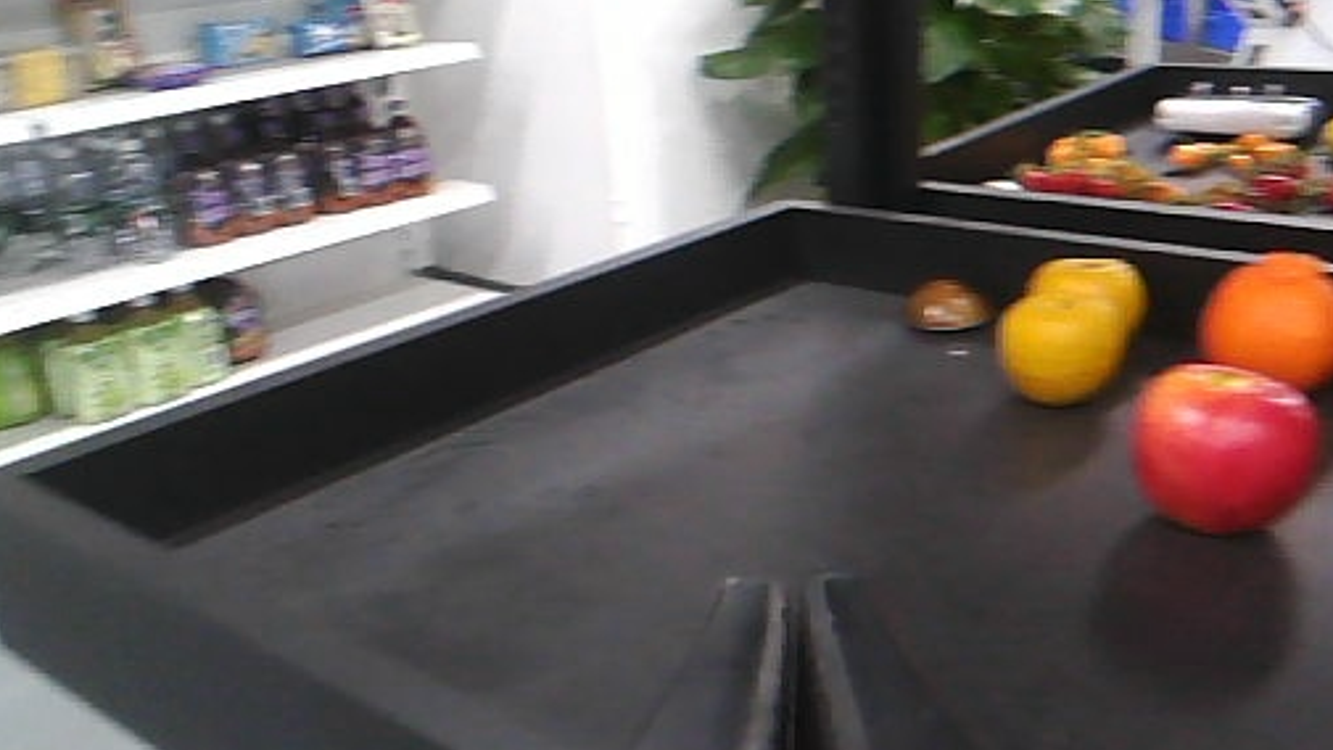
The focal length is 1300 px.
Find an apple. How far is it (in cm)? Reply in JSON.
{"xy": [1226, 437], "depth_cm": 69.4}
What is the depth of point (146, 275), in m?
2.354
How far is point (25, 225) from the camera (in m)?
2.377
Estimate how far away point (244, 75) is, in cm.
249.3
